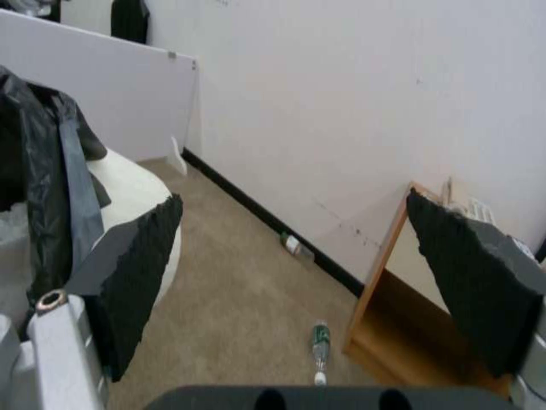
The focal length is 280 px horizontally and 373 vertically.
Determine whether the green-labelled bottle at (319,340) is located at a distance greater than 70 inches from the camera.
No.

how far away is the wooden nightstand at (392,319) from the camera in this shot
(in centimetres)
Approx. 101.6 centimetres.

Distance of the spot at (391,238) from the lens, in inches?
Approx. 32.0 inches.

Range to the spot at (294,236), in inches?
Approx. 51.3 inches.

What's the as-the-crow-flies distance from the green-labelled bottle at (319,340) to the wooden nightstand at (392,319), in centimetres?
Approx. 32.8 centimetres.

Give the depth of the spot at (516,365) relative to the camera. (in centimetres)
Approx. 7.9 centimetres.

